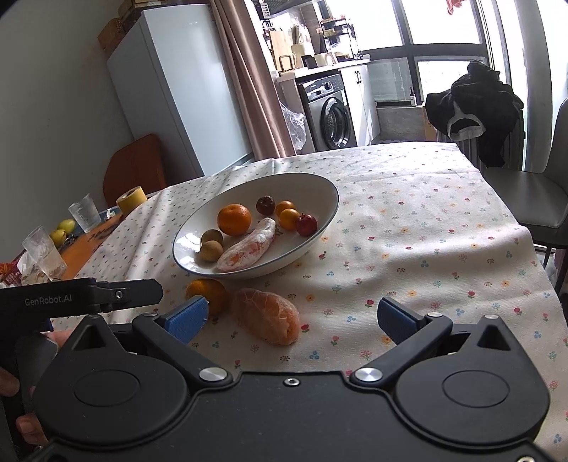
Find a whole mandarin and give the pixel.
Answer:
(209, 291)

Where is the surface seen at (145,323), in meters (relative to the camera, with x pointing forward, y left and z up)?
(0.078, 0.051, -0.031)

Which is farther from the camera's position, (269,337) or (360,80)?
(360,80)

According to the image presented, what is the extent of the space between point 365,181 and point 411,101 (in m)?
2.539

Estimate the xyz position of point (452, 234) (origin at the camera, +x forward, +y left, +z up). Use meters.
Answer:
(0.240, -0.168, 0.000)

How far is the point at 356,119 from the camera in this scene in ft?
7.072

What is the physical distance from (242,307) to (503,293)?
0.229 metres

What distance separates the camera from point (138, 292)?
167mm

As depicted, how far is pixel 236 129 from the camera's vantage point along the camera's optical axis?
1224mm

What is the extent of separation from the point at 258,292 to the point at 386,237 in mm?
145

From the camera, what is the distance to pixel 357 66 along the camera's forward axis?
2090 millimetres

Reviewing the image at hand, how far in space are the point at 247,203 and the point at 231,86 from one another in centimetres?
104.6

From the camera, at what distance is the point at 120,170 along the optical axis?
1.147 metres

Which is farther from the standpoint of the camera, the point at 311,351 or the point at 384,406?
the point at 311,351

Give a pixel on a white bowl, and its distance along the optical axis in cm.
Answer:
(320,192), 33.0 cm

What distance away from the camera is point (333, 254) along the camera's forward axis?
0.272m

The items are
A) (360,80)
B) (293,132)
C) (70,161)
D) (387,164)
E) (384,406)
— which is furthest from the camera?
(360,80)

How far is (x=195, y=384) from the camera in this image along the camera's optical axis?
0.054 meters

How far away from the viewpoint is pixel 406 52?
6.572 ft
